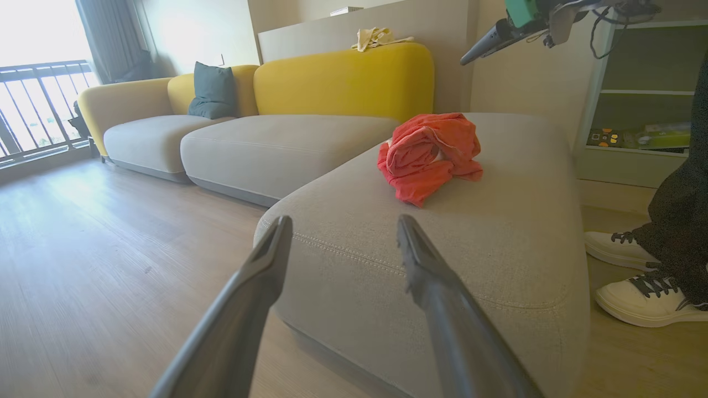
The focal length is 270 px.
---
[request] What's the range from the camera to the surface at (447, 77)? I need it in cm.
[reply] about 130.3 centimetres
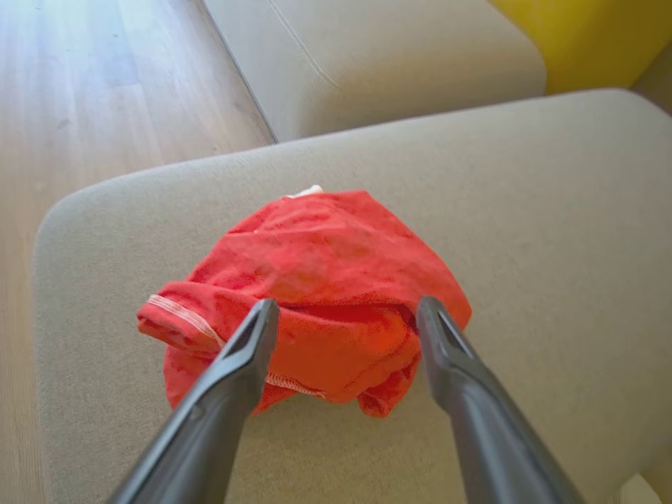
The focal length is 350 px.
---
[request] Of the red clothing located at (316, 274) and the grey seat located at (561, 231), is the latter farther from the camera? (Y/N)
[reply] Y
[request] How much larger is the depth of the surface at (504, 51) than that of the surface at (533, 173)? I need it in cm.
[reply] about 21.3 centimetres
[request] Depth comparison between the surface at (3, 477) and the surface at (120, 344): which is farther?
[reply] the surface at (3, 477)
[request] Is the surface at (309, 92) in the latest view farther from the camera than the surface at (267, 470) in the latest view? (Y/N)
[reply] Y
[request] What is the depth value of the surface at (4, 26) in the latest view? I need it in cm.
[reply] about 116.6 centimetres
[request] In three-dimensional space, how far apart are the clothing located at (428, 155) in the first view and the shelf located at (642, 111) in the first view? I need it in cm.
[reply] about 139.8 centimetres
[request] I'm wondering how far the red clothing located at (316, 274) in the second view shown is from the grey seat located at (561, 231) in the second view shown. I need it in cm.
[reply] about 38.2 centimetres
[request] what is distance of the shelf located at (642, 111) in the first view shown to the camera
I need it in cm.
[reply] about 114.8 centimetres
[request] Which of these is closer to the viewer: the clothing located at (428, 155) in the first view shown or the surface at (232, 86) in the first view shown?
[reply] the clothing located at (428, 155) in the first view shown
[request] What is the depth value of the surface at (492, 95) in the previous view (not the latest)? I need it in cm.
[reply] about 146.2 centimetres
